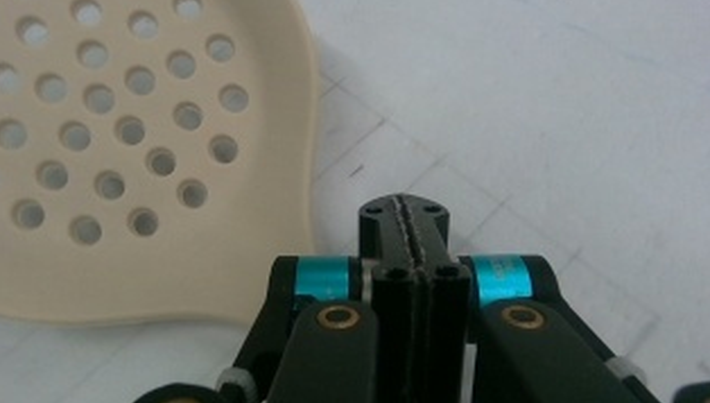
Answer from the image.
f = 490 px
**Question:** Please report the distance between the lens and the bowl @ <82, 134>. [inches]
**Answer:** 3.8in

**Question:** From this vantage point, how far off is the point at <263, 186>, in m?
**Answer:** 0.100m

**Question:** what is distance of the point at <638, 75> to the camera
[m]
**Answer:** 0.128m

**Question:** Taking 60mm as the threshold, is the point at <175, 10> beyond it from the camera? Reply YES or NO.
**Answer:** YES

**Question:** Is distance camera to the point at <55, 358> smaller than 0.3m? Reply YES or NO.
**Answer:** YES

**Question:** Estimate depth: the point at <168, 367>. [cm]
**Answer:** 10.0cm

